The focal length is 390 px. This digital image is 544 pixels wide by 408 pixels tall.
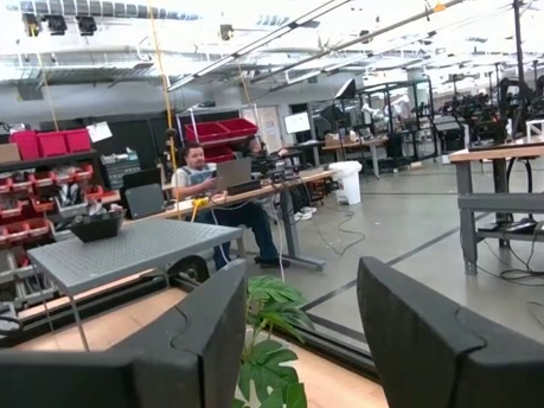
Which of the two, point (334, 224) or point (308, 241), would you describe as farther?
point (334, 224)

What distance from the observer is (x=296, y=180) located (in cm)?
290.5

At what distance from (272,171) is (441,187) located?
2.73m

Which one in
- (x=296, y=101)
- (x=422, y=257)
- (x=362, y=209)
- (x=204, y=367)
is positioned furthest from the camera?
(x=296, y=101)

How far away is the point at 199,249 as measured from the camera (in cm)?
49.6

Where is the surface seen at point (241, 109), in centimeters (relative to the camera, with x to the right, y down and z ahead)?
(-39.1, -118.6, 486.1)

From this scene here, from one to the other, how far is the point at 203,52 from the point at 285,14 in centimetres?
108.3

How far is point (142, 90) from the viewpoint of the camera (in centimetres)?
462.9

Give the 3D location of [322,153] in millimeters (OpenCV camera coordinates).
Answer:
(687, -682, 5256)

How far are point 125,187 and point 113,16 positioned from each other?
2.15m

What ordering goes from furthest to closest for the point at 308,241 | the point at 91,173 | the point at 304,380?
the point at 308,241 → the point at 91,173 → the point at 304,380

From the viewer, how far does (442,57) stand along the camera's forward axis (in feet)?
16.49

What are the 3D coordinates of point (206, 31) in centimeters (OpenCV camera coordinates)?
(-77.5, -204.3, 455.3)

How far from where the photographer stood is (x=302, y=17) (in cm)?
436.3

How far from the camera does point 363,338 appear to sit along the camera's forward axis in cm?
195.7

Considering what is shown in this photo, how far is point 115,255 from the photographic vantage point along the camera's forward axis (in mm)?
499

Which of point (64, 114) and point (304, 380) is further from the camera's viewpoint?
point (64, 114)

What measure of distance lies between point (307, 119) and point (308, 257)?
237.2 cm

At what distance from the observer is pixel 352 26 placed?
4823 millimetres

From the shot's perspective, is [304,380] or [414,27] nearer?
[304,380]

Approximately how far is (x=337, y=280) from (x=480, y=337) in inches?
109.21

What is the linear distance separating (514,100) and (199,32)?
11.424 ft

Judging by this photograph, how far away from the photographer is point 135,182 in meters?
2.20
